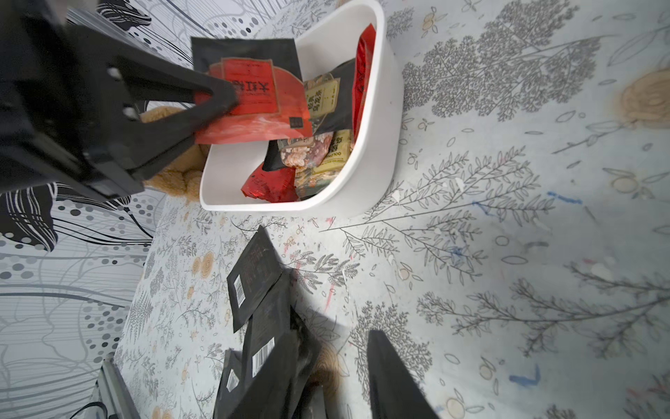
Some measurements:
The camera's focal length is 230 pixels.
Question: What translation of the gripper, in its own frame, lands the fingertips on the white storage box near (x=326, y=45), in millimeters? A rough figure will do.
Answer: left: 7 mm / up: 118 mm / forward: 204 mm

Question: how far till the fingertips are even with the black tea bag near (x=254, y=274)
(Unit: millimeters) A rough figure will do.
Answer: around 147 mm

Question: To aim at the tan label near (x=322, y=95), where should the TCP go, across and up or down, in millimeters? A rough figure will do.
Answer: left: 11 mm / up: 79 mm

Question: how much further forward from the gripper tips to the tan label near (x=322, y=95)
(Unit: millimeters) A rough figure will do.
Answer: around 186 mm

Question: Could you work out how far sideways the hand has to go to line up with the black tea bag near (x=254, y=274), in millimeters? A rough figure will do.
Answer: left: 90 mm

